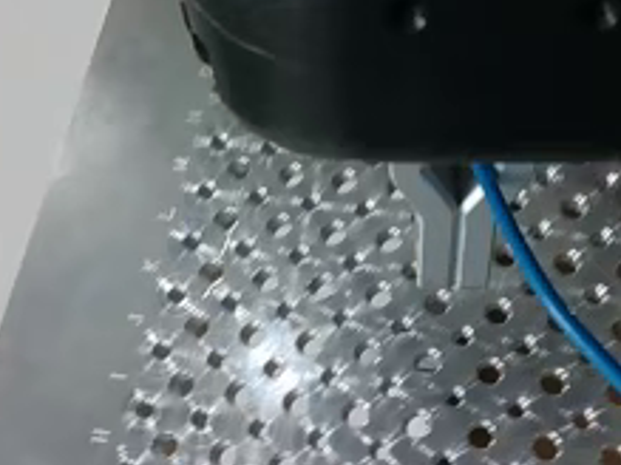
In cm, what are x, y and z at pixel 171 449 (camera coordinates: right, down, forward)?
(-4.5, 7.0, 28.6)

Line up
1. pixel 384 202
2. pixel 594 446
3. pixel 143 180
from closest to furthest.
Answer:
pixel 594 446 < pixel 384 202 < pixel 143 180

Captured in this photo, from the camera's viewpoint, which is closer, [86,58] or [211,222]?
[211,222]

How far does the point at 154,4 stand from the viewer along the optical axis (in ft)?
1.146

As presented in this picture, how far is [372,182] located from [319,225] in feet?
0.079

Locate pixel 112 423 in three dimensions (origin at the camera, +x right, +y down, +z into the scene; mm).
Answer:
(-65, 63, 294)

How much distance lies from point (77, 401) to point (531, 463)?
0.151 m

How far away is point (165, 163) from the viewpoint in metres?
0.323

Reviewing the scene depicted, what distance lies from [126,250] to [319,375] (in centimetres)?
8.5

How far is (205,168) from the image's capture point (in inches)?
12.53

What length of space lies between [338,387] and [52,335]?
104mm

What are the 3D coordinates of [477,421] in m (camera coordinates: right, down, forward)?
(0.052, 0.059, 0.265)

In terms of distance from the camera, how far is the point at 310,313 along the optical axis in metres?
0.290

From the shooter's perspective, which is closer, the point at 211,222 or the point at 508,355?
the point at 508,355

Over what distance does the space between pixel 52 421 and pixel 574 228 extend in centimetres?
18.6

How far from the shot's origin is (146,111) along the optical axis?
33.3 cm

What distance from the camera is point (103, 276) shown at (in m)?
0.313

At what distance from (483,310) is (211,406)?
9.5 cm

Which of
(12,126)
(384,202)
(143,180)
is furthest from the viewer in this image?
(12,126)

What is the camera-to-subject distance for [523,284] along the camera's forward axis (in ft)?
0.908

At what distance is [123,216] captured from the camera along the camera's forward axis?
0.320m

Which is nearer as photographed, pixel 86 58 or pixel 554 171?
pixel 554 171

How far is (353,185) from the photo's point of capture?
0.303 meters
